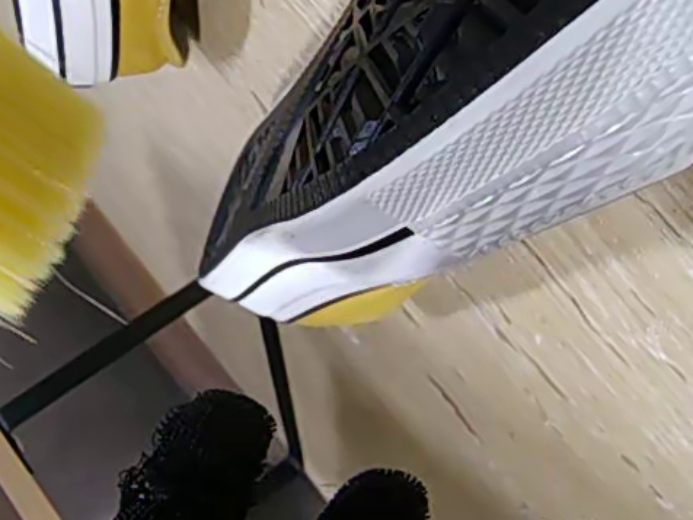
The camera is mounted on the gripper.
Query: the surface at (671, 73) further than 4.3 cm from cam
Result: Yes.
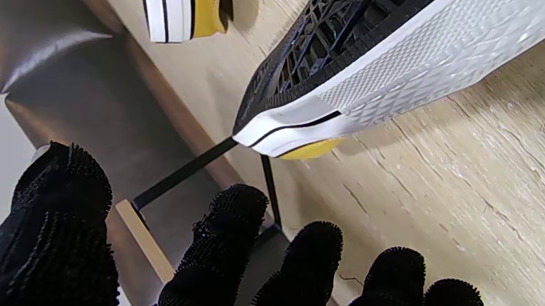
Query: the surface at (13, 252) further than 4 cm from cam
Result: Yes.
